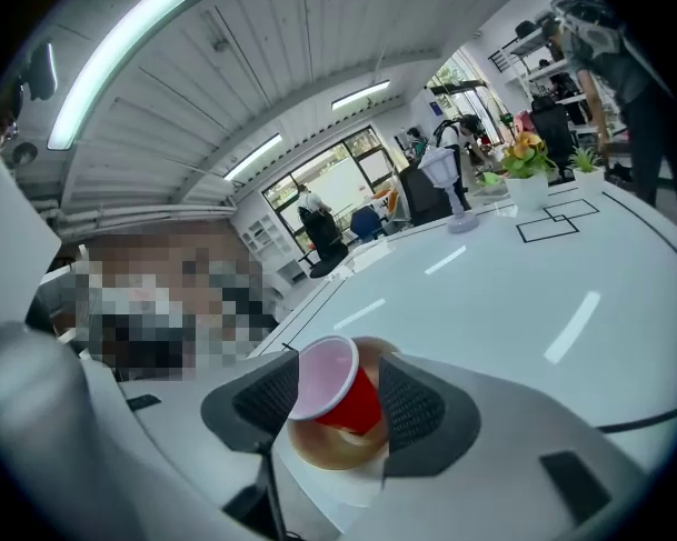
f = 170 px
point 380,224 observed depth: 2.02m
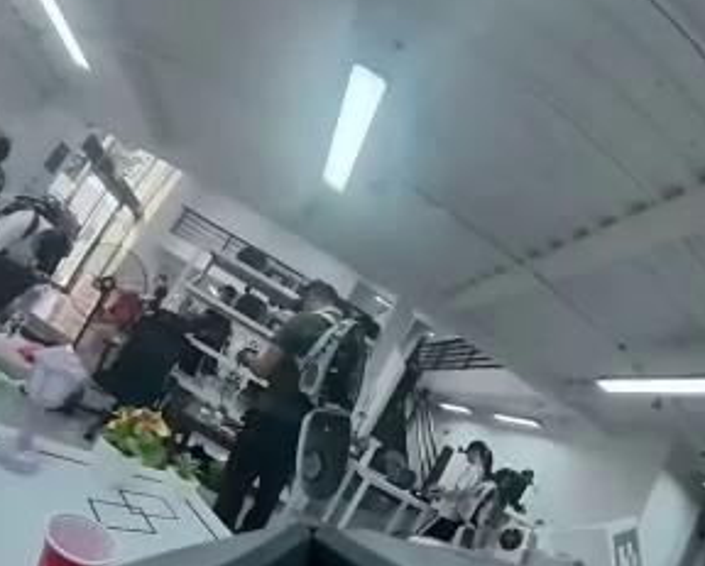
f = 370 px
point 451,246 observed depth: 3.24m
